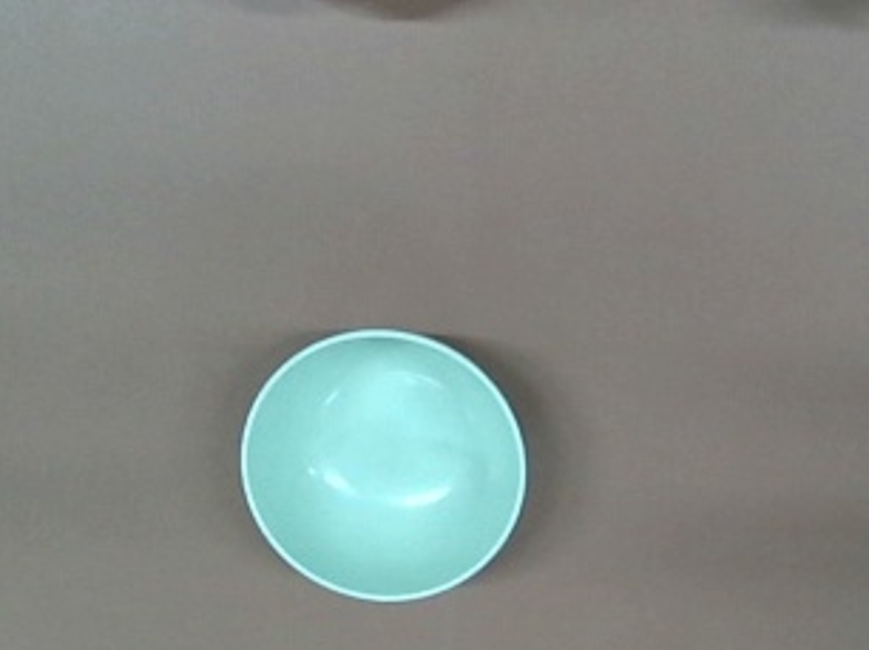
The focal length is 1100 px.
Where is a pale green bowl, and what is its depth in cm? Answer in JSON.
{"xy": [384, 466], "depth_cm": 57.5}
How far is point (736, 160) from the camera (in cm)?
53.9
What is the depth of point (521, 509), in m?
0.58
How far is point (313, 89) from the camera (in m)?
0.53
